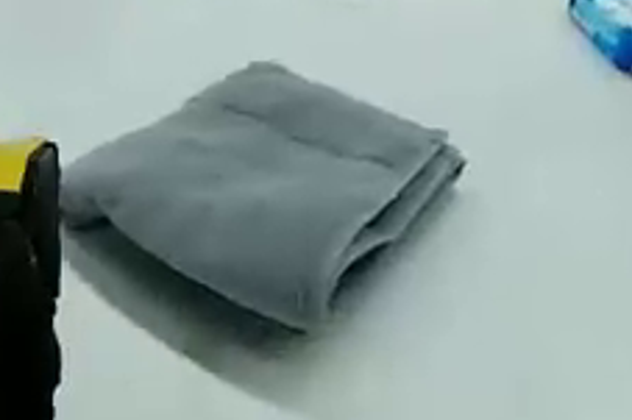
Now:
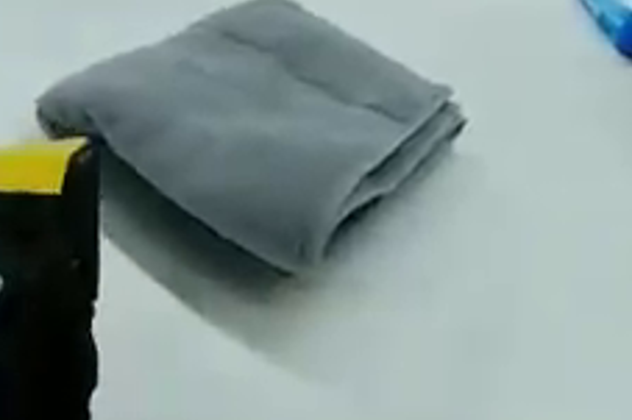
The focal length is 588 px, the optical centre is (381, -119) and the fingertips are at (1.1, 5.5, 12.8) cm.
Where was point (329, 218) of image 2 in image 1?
[331, 270]
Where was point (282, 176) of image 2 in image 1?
[282, 236]
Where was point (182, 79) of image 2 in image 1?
[181, 154]
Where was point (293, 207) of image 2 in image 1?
[295, 265]
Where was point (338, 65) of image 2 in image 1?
[331, 122]
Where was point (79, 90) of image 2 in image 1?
[82, 176]
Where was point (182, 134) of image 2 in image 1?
[183, 207]
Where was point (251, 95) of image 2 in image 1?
[249, 162]
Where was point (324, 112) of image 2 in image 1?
[320, 169]
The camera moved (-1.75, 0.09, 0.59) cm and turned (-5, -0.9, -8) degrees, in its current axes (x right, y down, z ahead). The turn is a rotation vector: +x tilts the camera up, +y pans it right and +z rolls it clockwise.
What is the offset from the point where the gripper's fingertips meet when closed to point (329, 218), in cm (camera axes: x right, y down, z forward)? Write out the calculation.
Match in image 1: (331, 270)
Lens distortion: too large to triangulate
Depth by eye ~ 21.1 cm
Right of the camera ~ -2.1 cm
Down from the camera ~ 13.7 cm
From the fingertips = (right, down, depth) - fingertips = (-2.1, 13.7, 21.1) - (1.1, 5.5, 12.8) = (-3.2, 8.2, 8.3) cm
Between the fingers? no
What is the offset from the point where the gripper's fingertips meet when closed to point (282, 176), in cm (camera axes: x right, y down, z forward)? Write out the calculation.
Match in image 1: (282, 236)
Lens distortion: too large to triangulate
Depth by eye ~ 22.6 cm
Right of the camera ~ -4.2 cm
Down from the camera ~ 12.6 cm
From the fingertips = (right, down, depth) - fingertips = (-4.2, 12.6, 22.6) - (1.1, 5.5, 12.8) = (-5.3, 7.1, 9.8) cm
Between the fingers? no
